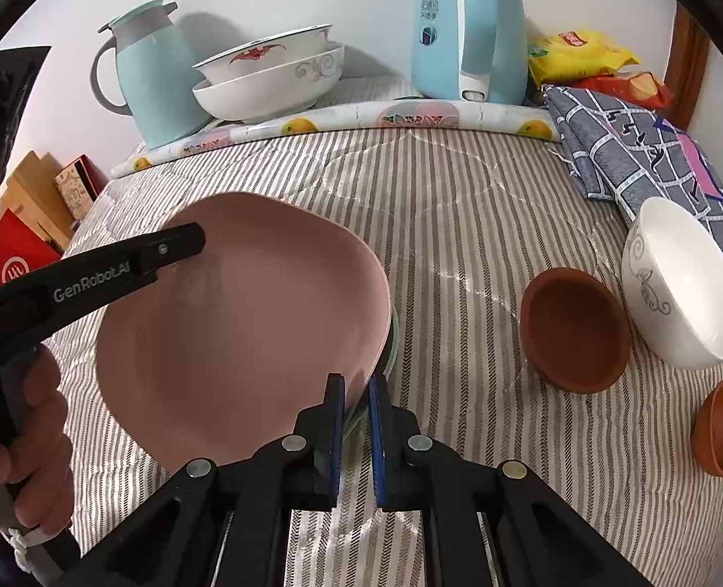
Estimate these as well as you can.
Q: I need to know which of the spot at (436,329) and the spot at (298,146) is farther from the camera.
A: The spot at (298,146).
Q: The spot at (212,358) is how far from the camera?
A: 6.3 inches.
Q: Estimate how far from the lens the spot at (363,137) is.
A: 11.1 inches.
Q: What's the z-distance of the spot at (251,250) from the camera?
A: 6.7 inches.
Q: What's the camera depth reading for the spot at (318,143)?
A: 11.3 inches.
